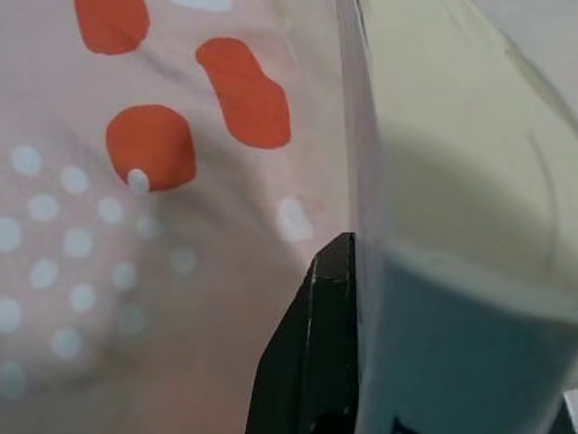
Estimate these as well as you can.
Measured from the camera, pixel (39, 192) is 25 cm away.
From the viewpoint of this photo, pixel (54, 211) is 25 cm away.
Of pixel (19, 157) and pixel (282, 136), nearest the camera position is pixel (19, 157).
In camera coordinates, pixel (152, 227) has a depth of 26 cm.
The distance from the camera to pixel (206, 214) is 26 cm.
